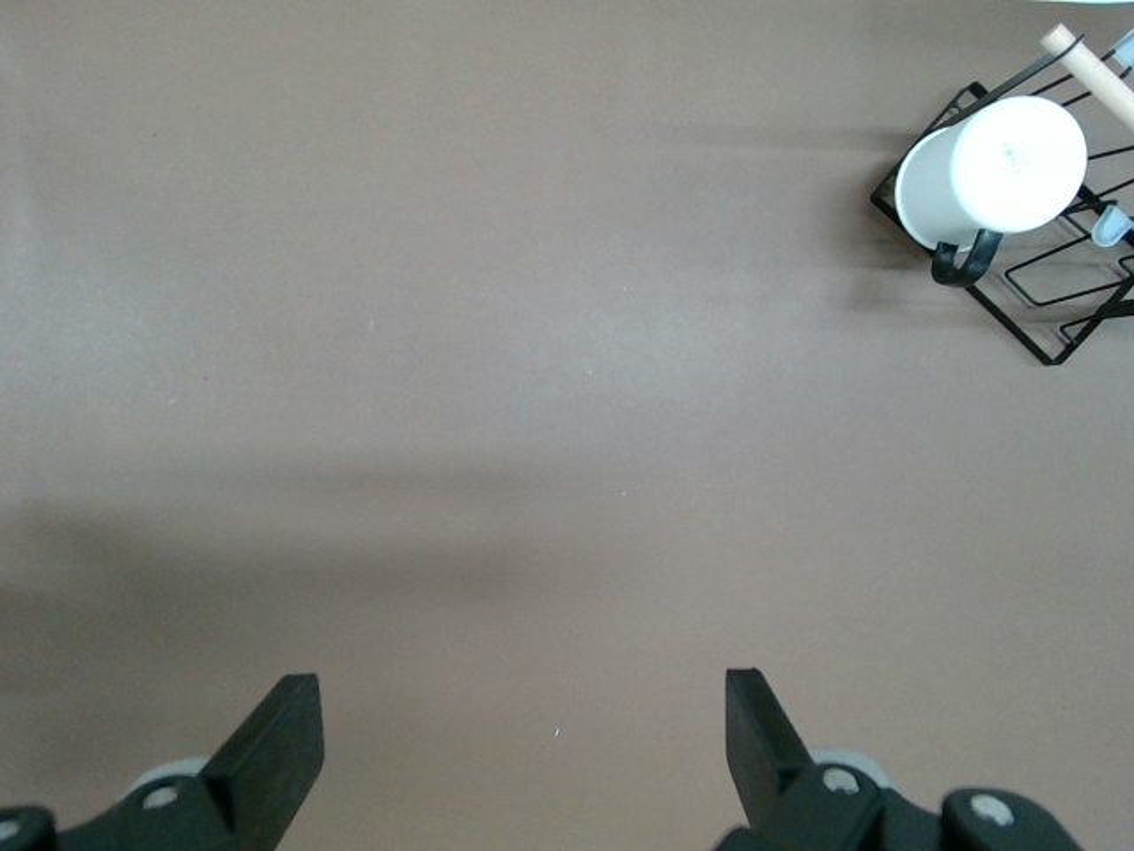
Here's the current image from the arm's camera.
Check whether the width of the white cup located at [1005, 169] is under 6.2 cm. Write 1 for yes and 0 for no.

0

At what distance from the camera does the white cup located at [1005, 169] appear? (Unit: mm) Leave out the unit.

455

